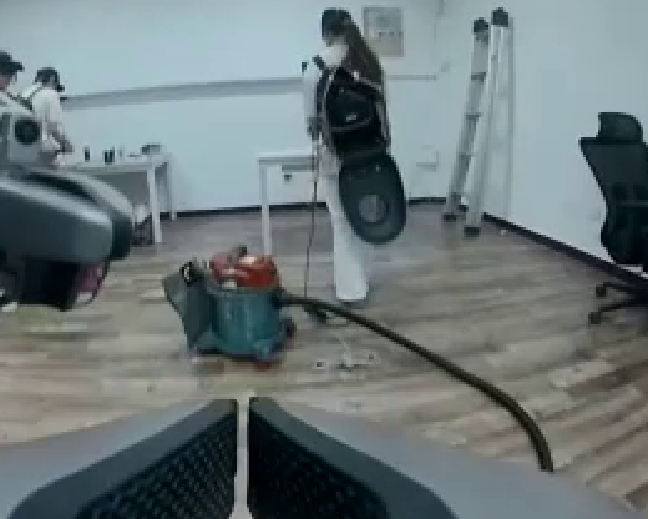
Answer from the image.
how far between the point at (265, 310) and the point at (240, 228)
Report lengths in centimeters.
203 centimeters
how far between the point at (168, 283) and the point at (180, 140)
Report lengths in centimeters.
251 centimeters
how far between the point at (452, 427) and the point at (188, 6)
Report lengths in centimeters.
391 centimeters
